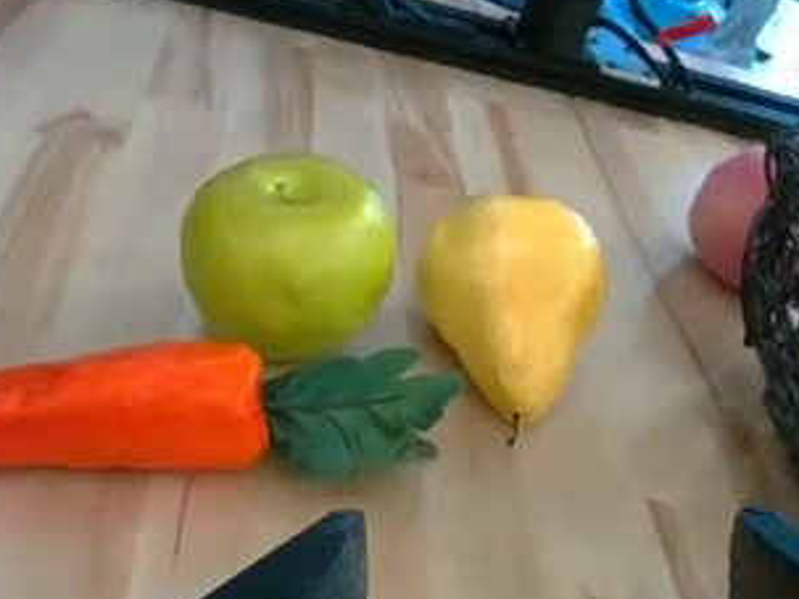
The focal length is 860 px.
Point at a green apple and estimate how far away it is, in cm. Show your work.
Position in the image: (288, 230)
Opposite edges: (183, 257), (394, 257)
Size in pixels = 394 - 183 = 211 px
Physical size ~ 7.4 cm
Distance = focal length * physical size / size in pixels = 860 * 7.4 / 211 = 30.2 cm
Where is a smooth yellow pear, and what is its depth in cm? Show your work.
Position in the image: (510, 262)
Opposite edges: (461, 206), (572, 363)
Size in pixels = sqrt((572 - 461)**2 + (363 - 206)**2) = 192 px
Physical size ~ 7.6 cm
Distance = focal length * physical size / size in pixels = 860 * 7.6 / 192 = 34.0 cm
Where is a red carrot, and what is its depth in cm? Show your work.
Position in the image: (170, 405)
Opposite edges: (81, 468), (82, 358)
Size in pixels = sqrt((82 - 81)**2 + (468 - 358)**2) = 110 px
Physical size ~ 3.3 cm
Distance = focal length * physical size / size in pixels = 860 * 3.3 / 110 = 25.8 cm
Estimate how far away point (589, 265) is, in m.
0.345
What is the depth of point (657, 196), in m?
0.553
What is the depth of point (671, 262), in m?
0.487
